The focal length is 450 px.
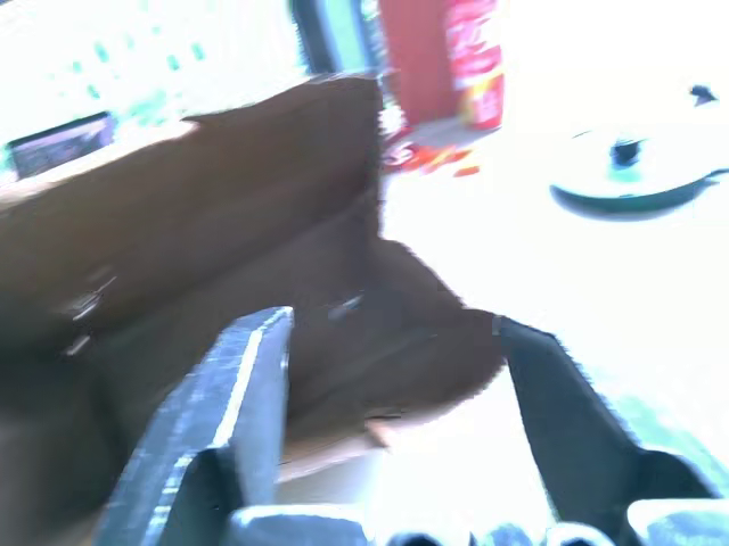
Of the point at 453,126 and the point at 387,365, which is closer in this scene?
the point at 387,365

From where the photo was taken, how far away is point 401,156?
534mm

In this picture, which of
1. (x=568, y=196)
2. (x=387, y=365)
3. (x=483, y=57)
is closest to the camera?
(x=387, y=365)

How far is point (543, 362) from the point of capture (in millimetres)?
81

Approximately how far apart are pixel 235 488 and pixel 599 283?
27.8cm

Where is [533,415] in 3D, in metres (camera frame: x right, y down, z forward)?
(0.034, 0.028, 0.086)

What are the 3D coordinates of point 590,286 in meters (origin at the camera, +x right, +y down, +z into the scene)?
(0.146, 0.008, 0.282)

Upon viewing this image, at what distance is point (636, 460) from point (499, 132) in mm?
506

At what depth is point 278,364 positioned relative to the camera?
8.7 cm

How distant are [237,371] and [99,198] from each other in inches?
5.49

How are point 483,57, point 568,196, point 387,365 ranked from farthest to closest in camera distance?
point 483,57
point 568,196
point 387,365

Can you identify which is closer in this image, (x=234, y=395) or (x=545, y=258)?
(x=234, y=395)

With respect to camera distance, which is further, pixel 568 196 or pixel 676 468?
pixel 568 196

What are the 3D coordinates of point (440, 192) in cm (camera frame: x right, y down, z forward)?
(7.9, -7.9, 43.8)

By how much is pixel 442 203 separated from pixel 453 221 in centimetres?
3.8

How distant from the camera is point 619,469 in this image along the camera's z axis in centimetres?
6.2

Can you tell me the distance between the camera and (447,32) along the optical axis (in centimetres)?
51.4

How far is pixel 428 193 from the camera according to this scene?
1.451 ft

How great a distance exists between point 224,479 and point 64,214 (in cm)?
15.3

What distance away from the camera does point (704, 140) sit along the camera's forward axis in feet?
1.185

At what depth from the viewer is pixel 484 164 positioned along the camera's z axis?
0.462 metres

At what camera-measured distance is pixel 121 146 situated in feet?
0.558
